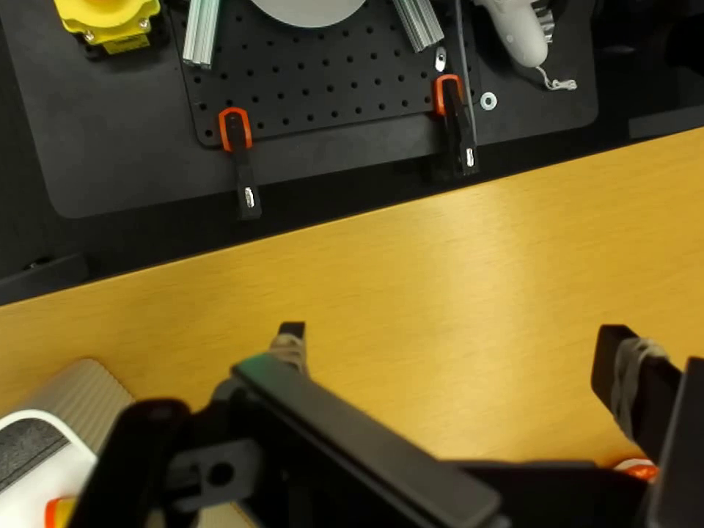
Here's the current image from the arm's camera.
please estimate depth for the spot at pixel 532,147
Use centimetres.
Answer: 136.5 centimetres.
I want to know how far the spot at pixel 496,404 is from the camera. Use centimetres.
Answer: 59.8 centimetres.
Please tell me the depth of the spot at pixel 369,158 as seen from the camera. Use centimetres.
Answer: 57.3 centimetres.
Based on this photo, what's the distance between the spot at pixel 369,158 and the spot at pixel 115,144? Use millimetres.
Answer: 252 millimetres.
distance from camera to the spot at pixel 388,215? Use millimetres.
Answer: 545 millimetres.
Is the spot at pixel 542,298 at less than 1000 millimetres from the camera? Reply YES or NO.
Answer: YES.
